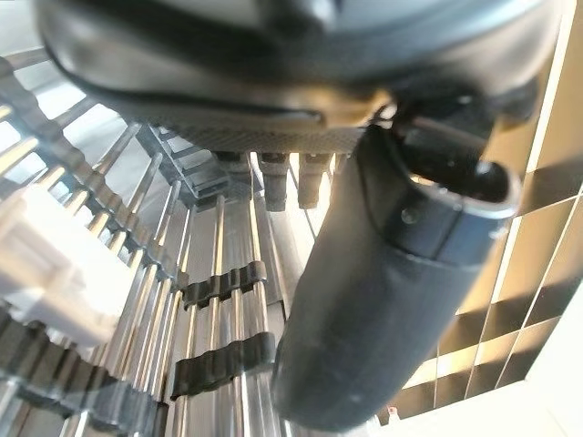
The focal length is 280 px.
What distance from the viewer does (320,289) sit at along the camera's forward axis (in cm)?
7.5

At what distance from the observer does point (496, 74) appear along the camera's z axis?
1.89 inches

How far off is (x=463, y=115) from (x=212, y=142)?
5.8cm

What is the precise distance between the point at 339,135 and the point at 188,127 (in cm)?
3.6

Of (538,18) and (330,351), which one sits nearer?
(538,18)

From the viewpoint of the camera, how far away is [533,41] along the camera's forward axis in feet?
0.147

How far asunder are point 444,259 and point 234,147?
0.195 ft

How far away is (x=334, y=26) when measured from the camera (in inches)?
1.78

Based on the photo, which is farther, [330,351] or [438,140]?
[330,351]

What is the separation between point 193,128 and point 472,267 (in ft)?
0.229

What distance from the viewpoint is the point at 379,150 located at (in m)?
0.054

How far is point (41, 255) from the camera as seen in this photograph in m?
0.123

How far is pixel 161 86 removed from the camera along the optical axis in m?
0.050

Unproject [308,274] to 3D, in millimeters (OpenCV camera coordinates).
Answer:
(1, 13, 81)

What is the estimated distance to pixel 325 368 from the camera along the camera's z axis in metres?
0.080

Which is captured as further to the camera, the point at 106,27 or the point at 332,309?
the point at 332,309

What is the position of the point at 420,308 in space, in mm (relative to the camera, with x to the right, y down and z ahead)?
(26, 17, 62)

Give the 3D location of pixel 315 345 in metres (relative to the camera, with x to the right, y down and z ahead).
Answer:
(0.003, 0.033, 0.080)

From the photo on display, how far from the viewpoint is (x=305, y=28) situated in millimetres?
44

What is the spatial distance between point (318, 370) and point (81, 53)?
9.0cm
